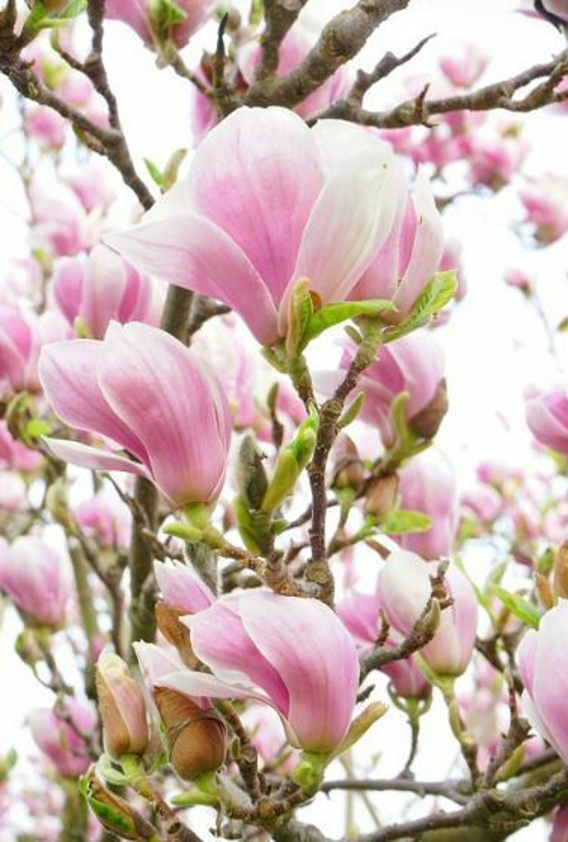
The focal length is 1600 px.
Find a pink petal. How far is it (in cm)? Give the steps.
Location: (259, 187)
Edges: (247, 109), (277, 305)
Size in the image = sqrt((277 - 247)^2 + (305 - 109)^2) = 198 px
Actual size: about 6.7 cm
Depth = focal length * actual size / size in the image = 1600 * 6.7 / 198 = 54.1 cm
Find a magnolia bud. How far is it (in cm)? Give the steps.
Location: (121, 708)
Edges: (109, 652), (130, 753)
Size in the image = sqrt((130 - 109)^2 + (753 - 652)^2) = 103 px
Actual size: about 3.9 cm
Depth = focal length * actual size / size in the image = 1600 * 3.9 / 103 = 60.6 cm
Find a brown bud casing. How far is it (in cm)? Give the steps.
Location: (190, 734)
Edges: (164, 687), (210, 770)
Size in the image = sqrt((210 - 164)^2 + (770 - 687)^2) = 95 px
Actual size: about 3.4 cm
Depth = focal length * actual size / size in the image = 1600 * 3.4 / 95 = 57.3 cm
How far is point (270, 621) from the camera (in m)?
0.532
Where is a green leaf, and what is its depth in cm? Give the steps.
Location: (344, 314)
Edges: (308, 326), (390, 302)
Size in the image = sqrt((390 - 308)^2 + (326 - 302)^2) = 85 px
Actual size: about 2.9 cm
Depth = focal length * actual size / size in the image = 1600 * 2.9 / 85 = 54.6 cm
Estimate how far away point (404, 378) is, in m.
0.770
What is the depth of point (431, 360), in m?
0.769
